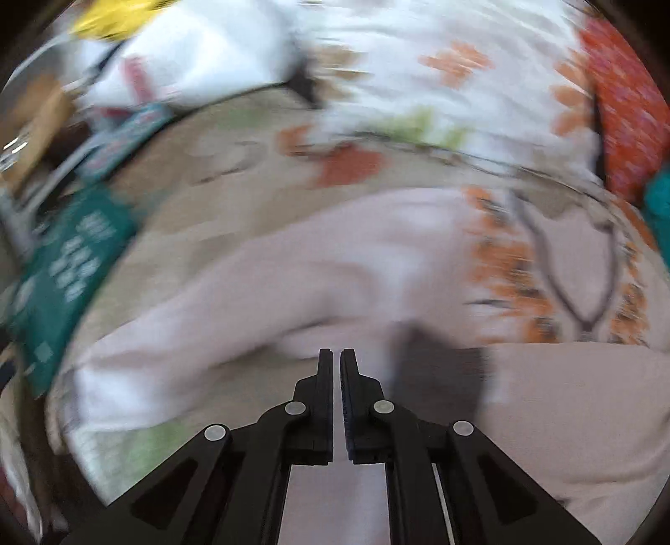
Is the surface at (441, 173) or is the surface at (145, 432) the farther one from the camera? The surface at (441, 173)
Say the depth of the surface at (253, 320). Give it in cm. 20.7 cm
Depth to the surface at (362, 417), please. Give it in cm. 7.6 cm
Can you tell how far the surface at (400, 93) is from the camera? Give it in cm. 23.2 cm
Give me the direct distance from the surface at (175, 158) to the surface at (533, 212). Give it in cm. 54.1 cm
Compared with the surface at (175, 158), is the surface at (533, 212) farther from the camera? No
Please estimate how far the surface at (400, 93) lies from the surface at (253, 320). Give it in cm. 29.6 cm
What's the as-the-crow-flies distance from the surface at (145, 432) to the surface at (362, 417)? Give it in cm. 23.3 cm
